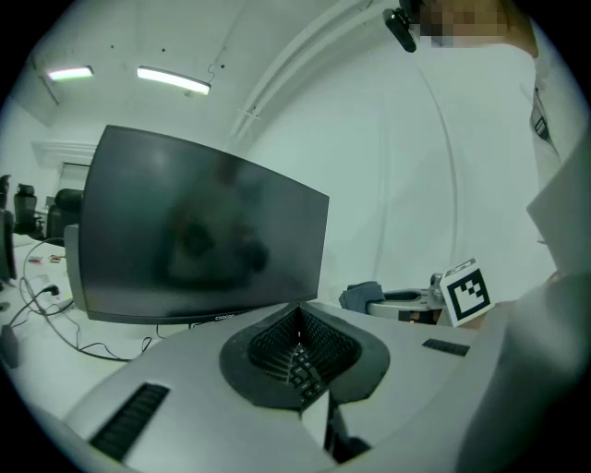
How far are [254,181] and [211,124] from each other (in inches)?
136.30

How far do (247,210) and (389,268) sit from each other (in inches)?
21.52

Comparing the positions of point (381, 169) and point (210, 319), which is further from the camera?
point (381, 169)

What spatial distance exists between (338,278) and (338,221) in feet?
0.989

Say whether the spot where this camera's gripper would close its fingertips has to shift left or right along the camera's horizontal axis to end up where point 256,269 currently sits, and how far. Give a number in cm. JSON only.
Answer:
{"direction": "left", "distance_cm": 10.4}

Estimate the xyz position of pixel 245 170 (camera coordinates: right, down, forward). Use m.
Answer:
(-0.113, -0.142, 0.278)

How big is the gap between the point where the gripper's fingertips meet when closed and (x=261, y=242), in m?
0.233

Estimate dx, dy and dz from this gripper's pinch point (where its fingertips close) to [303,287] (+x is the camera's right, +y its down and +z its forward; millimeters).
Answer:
(11, 110, 307)

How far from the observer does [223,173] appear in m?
0.251

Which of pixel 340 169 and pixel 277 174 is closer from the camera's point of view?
pixel 277 174

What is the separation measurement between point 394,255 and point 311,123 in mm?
1297

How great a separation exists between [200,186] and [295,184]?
23.1 cm

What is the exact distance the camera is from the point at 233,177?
26.4cm

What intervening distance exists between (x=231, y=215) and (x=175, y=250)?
12.7 cm

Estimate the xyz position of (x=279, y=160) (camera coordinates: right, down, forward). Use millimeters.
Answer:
(-200, -845, 1448)

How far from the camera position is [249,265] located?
0.305m

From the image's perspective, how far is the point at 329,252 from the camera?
2.458 feet

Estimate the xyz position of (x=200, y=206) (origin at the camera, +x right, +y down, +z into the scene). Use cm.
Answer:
(-18.2, -5.5, 23.1)

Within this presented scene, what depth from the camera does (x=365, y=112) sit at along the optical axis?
65.1cm

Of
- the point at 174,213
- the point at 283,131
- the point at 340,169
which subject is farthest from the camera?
the point at 283,131

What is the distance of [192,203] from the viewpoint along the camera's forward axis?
0.220 meters

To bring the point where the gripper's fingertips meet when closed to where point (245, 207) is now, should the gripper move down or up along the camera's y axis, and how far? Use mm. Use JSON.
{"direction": "up", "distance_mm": 114}

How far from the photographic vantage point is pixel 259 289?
323 mm

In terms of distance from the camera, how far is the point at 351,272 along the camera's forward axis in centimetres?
62.2

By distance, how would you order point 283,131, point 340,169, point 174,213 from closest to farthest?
point 174,213, point 340,169, point 283,131

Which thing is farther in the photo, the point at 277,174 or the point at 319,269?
the point at 319,269

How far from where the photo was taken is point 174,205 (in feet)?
0.657
